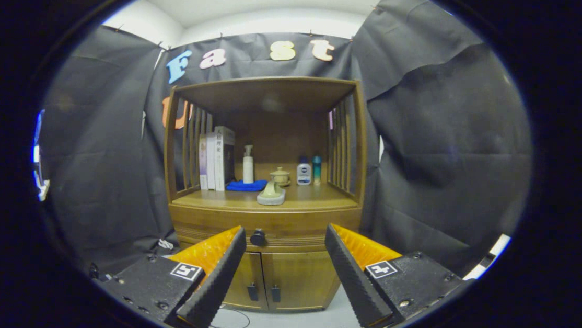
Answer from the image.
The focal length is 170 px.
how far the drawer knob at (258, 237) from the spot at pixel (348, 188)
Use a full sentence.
The distance from the drawer knob at (258, 237) to the spot at pixel (348, 188) is 31.8 cm.

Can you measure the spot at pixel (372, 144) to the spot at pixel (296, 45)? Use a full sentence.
The distance from the spot at pixel (372, 144) to the spot at pixel (296, 45) is 108.7 cm.

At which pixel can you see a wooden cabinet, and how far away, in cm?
(265, 263), 39.8 cm

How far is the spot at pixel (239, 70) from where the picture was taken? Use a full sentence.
The range from the camera to the spot at pixel (239, 70) is 102.3 cm.

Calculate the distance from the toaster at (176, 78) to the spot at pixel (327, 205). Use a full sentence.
The camera can't see the toaster from here.

